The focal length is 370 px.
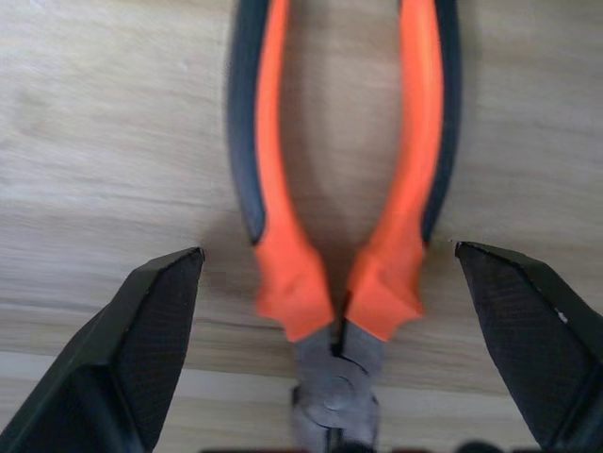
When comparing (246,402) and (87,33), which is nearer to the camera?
(87,33)

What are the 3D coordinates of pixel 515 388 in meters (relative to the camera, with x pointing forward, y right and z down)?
(0.078, 0.047, 0.035)

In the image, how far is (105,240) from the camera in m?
0.102

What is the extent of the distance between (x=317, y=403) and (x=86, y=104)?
100 mm

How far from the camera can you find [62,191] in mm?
99

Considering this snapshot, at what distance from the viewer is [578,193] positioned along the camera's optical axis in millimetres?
103

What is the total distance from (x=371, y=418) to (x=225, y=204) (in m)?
0.072

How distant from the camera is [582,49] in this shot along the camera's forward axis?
0.095m

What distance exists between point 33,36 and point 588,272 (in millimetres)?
165

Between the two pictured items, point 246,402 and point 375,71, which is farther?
point 246,402

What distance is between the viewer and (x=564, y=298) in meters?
0.070

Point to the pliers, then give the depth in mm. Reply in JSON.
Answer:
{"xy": [293, 276], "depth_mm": 89}

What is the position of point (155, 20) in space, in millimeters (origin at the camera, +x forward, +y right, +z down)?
(91, -36, -51)

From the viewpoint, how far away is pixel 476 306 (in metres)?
0.091

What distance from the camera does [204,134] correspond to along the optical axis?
97 mm

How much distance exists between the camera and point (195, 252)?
84 mm

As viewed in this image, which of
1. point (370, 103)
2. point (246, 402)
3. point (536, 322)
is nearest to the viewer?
point (536, 322)
